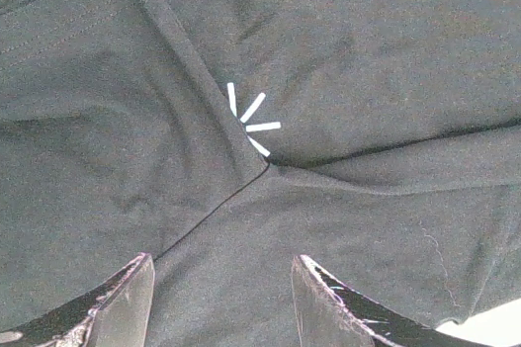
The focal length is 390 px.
### teleop check: sideways distance from claw to the black cloth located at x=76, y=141?
Compared with the fingertips, the black cloth sits off to the side by 3 inches left.

### What advance is still needed to bring the fingertips level with the black cloth?
Measured along the approach axis, the fingertips are short of the black cloth by 4 inches.

